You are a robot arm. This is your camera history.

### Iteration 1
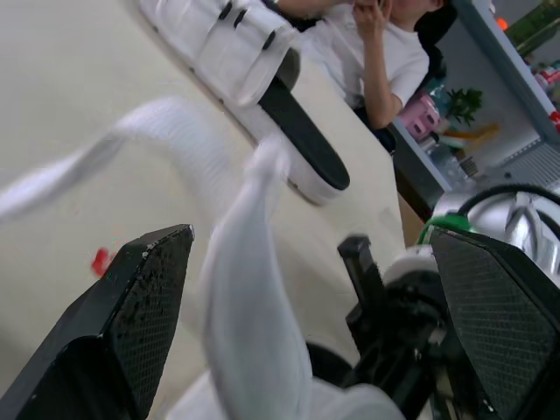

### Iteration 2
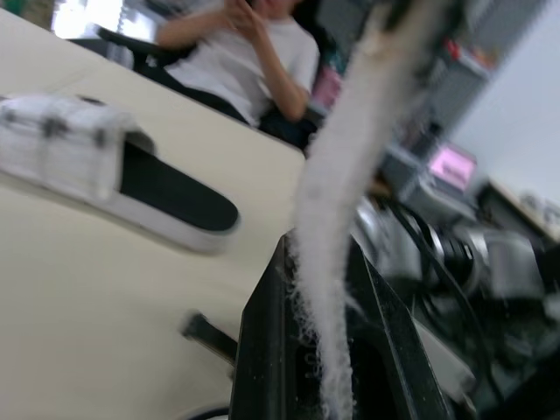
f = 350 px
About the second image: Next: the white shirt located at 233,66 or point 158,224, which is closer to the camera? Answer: Point 158,224.
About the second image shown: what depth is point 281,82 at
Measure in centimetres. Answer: 109.1 cm.
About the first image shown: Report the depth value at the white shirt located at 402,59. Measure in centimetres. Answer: 111.4 cm.
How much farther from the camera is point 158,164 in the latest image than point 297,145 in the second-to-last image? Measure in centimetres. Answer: 5.9 cm.
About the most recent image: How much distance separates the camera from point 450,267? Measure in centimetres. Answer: 26.7 cm.
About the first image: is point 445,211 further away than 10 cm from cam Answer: Yep.
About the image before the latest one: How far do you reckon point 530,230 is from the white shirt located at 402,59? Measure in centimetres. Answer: 109.4 cm.
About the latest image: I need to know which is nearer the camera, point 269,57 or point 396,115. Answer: Point 396,115.
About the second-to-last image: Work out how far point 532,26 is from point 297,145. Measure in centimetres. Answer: 147.7 cm.
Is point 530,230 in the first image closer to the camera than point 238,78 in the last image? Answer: Yep.
